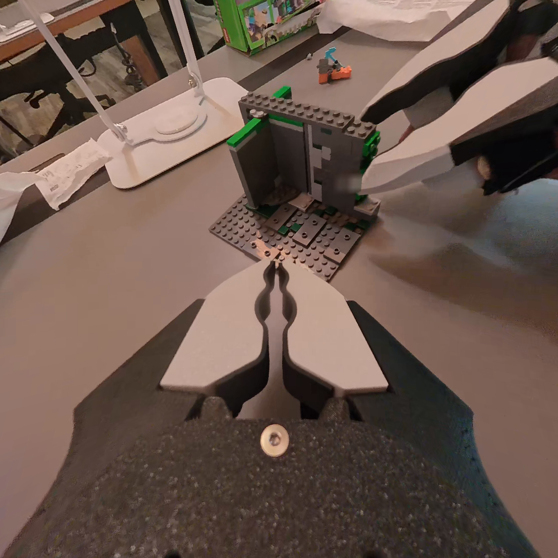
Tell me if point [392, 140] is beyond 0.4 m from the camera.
no

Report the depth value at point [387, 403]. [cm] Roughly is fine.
approx. 6 cm

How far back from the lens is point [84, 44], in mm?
approx. 1089 mm

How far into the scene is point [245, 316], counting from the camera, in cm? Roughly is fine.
approx. 9 cm

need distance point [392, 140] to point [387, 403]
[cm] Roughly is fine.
approx. 28 cm

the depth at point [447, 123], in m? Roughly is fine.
approx. 0.12 m

